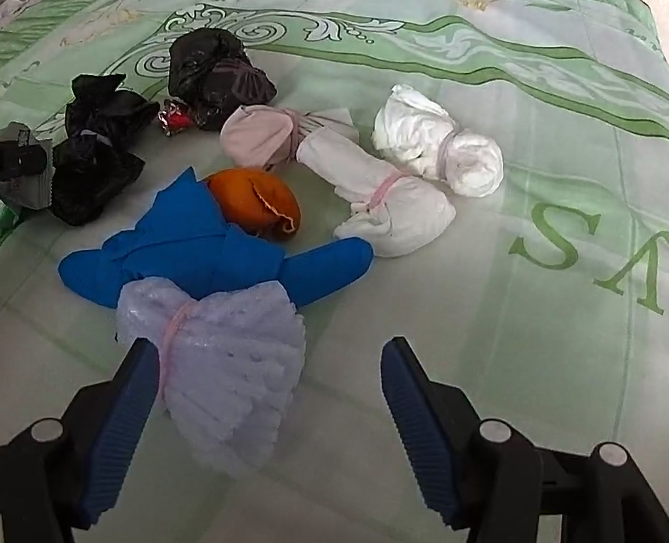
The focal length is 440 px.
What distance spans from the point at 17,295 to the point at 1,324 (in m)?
0.021

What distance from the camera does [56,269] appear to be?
224 millimetres

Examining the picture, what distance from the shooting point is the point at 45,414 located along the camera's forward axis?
0.175m

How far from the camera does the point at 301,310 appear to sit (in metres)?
0.206

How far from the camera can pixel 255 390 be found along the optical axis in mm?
147

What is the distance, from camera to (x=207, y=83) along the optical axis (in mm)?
267

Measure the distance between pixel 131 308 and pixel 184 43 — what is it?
0.729ft

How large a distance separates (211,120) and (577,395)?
0.269 meters

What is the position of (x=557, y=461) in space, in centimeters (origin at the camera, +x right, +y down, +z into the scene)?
(5.0, 4.2, 8.1)

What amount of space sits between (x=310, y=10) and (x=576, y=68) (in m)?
0.277

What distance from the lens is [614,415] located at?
0.164 metres

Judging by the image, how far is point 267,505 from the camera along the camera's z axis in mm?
156

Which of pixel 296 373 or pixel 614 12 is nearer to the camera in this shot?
pixel 296 373

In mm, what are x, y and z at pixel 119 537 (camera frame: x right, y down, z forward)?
(-86, 118, 146)

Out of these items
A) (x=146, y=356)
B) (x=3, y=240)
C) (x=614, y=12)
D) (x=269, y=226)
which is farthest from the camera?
(x=614, y=12)

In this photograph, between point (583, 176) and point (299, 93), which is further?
point (299, 93)

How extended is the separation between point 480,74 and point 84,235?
311 millimetres

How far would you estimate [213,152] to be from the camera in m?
0.278

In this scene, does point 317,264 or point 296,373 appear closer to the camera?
point 296,373

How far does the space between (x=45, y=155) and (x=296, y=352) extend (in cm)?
20.5

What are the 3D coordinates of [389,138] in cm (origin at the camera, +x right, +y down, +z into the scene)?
(3.3, -7.5, 24.1)

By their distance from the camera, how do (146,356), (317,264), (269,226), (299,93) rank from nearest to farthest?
(146,356) → (317,264) → (269,226) → (299,93)

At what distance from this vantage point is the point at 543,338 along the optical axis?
18.8 cm
